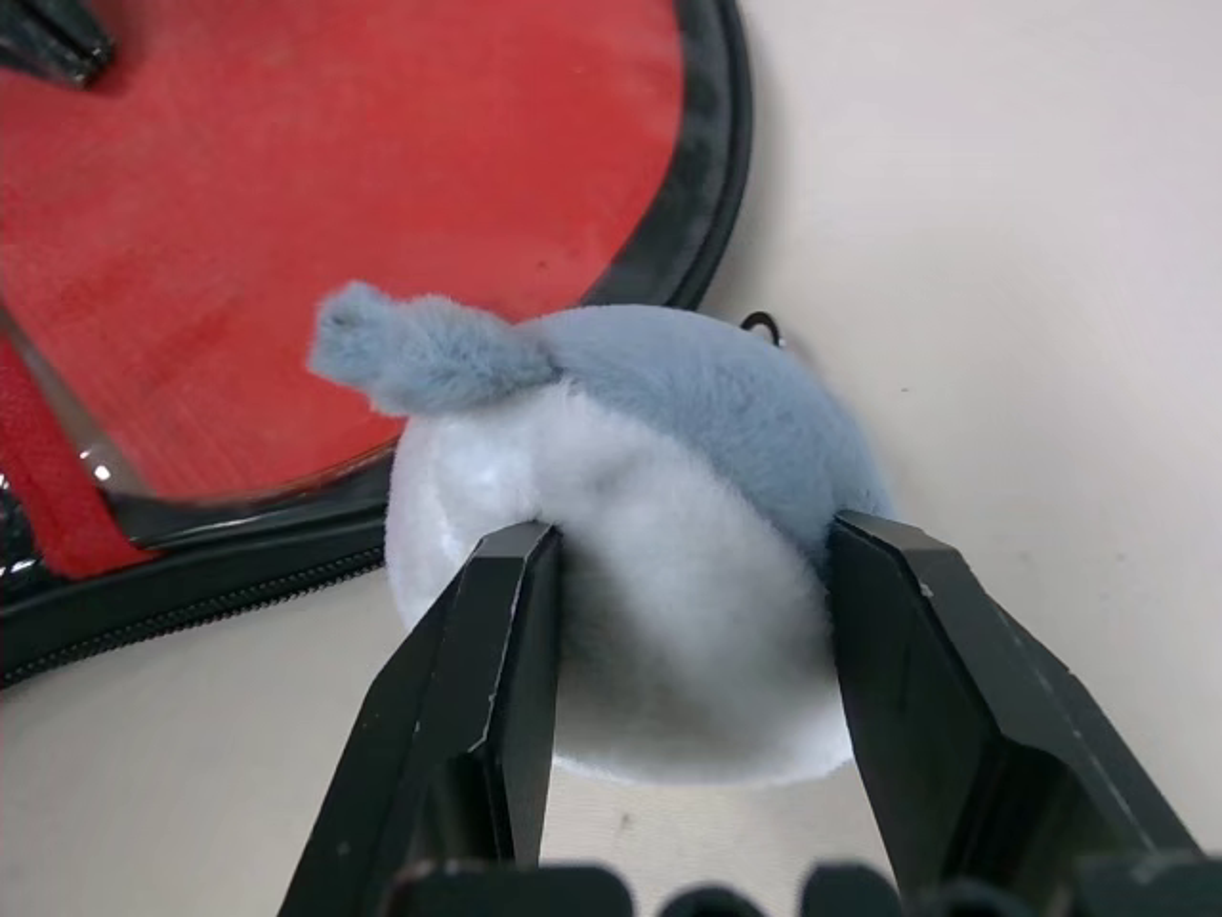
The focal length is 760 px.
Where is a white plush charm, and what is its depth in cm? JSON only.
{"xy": [694, 463], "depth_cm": 8.5}
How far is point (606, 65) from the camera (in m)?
0.162
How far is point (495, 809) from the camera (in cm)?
6.2
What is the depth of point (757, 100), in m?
0.183
